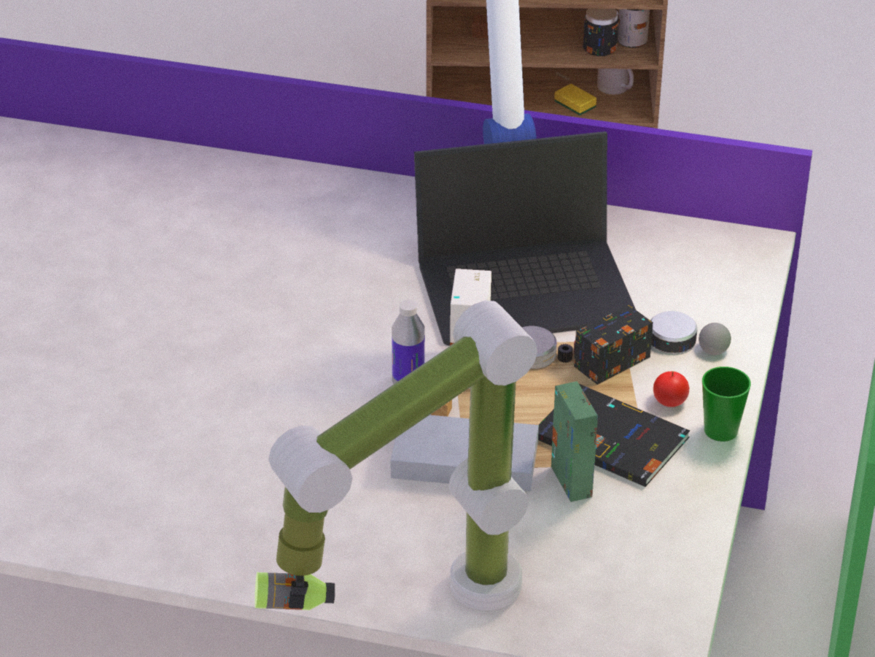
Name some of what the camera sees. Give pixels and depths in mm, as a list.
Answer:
- box (574,441): 3539 mm
- gear (565,352): 3886 mm

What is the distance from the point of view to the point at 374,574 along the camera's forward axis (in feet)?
11.45

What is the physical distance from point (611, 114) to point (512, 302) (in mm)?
1579

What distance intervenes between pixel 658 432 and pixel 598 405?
0.386ft

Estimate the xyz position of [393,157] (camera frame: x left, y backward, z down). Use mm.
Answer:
(85, -4324, -330)

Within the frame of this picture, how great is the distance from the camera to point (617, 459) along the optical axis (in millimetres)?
3680

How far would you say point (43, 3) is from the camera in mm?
6235

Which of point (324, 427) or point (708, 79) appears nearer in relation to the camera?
point (324, 427)

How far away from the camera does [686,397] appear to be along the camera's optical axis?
378.8 centimetres

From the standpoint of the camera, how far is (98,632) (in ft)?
14.31

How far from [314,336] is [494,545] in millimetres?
722

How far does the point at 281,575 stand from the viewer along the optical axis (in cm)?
323.7

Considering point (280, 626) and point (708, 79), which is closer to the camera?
point (280, 626)

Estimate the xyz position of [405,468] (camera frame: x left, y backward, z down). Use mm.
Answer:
(52, -3645, 227)

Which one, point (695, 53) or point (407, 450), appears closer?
point (407, 450)

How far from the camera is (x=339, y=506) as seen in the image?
142.10 inches

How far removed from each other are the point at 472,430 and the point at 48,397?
2.981 feet

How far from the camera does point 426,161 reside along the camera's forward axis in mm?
4016
